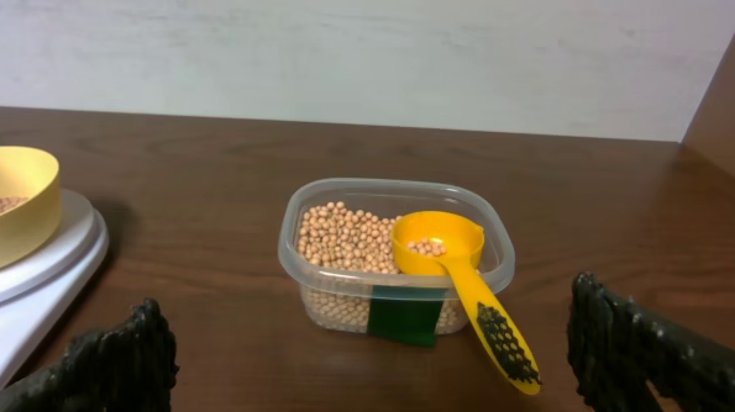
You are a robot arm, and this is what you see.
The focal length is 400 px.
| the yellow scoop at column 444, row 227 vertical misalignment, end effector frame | 84 mm down. |
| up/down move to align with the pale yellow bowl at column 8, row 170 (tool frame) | 49 mm down. |
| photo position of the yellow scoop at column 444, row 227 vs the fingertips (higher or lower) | Higher. |
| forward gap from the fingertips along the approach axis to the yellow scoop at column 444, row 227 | 195 mm. |
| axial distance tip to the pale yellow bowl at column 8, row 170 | 222 mm. |
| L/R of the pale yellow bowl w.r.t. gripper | Left. |
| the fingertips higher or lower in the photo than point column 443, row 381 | Higher. |
